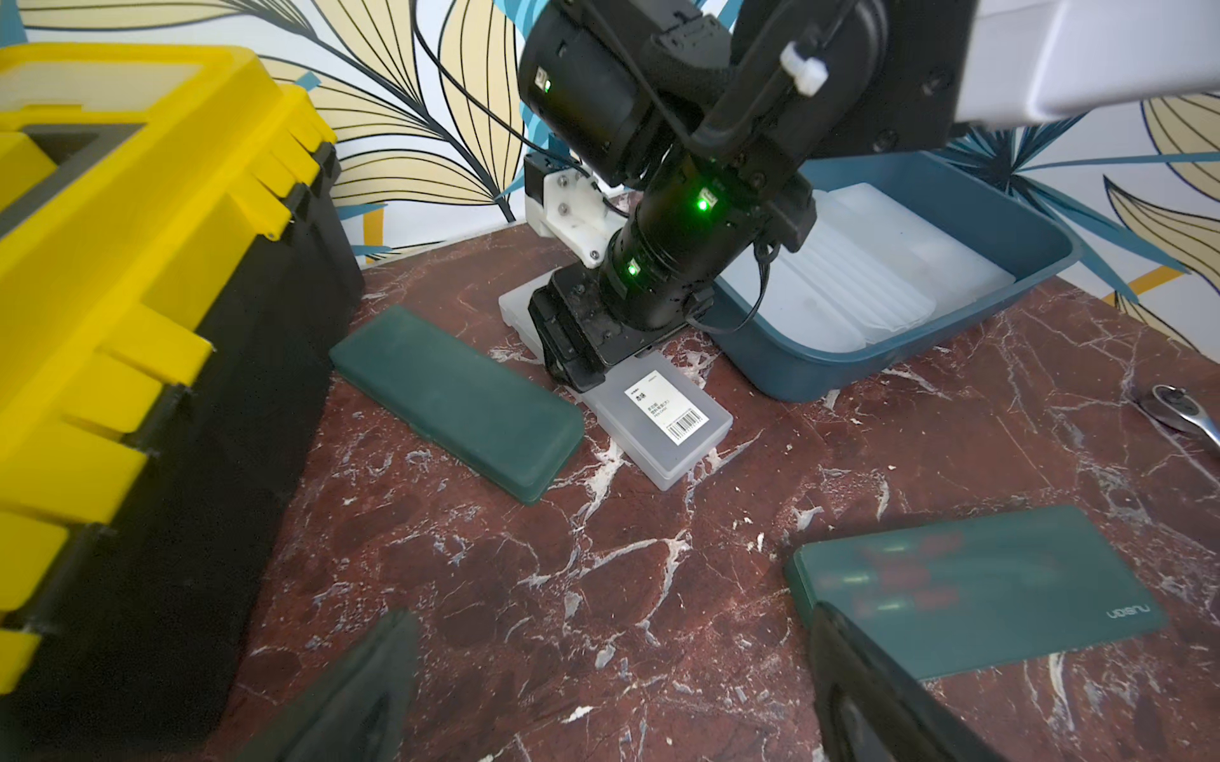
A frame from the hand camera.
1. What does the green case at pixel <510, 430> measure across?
Around 7.1 centimeters
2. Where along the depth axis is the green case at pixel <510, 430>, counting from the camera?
Around 29.2 centimeters
